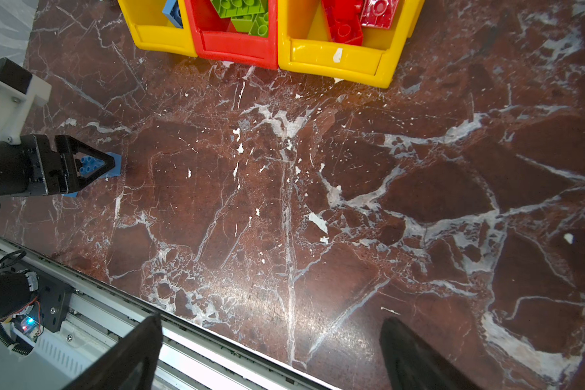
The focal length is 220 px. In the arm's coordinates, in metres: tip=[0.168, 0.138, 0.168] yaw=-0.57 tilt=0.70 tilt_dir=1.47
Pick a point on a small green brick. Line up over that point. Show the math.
Small green brick: pixel (261, 18)
Going straight down, the gripper lands at: (318, 269)
Gap right in the picture ~ -0.054 m
Gap up in the picture ~ 0.287 m
Picture right, in the arm's axes = (cos(yaw), sin(yaw)) = (cos(-0.57), sin(-0.57)) = (0.842, -0.540)
Picture up, in the arm's axes = (-sin(yaw), cos(yaw)) = (0.540, 0.842)
Move = gap right * picture right + gap up * picture up = -0.054 * (0.842, -0.540) + 0.287 * (0.540, 0.842) = (0.110, 0.271) m
New position = tip + move = (0.168, 0.138) + (0.110, 0.271) = (0.278, 0.409) m
Length of the move = sqrt(0.110**2 + 0.271**2) = 0.292 m
Lined up already (within 0.02 m)? 0.292 >= 0.02, so no
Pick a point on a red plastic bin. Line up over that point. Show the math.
Red plastic bin: pixel (220, 44)
Going straight down, the gripper lands at: (318, 269)
Gap right in the picture ~ -0.103 m
Gap up in the picture ~ 0.253 m
Picture right, in the arm's axes = (cos(yaw), sin(yaw)) = (cos(-0.57), sin(-0.57)) = (0.842, -0.540)
Picture up, in the arm's axes = (-sin(yaw), cos(yaw)) = (0.540, 0.842)
Move = gap right * picture right + gap up * picture up = -0.103 * (0.842, -0.540) + 0.253 * (0.540, 0.842) = (0.050, 0.269) m
New position = tip + move = (0.168, 0.138) + (0.050, 0.269) = (0.218, 0.407) m
Length of the move = sqrt(0.050**2 + 0.269**2) = 0.274 m
Lined up already (within 0.02 m)? 0.274 >= 0.02, so no
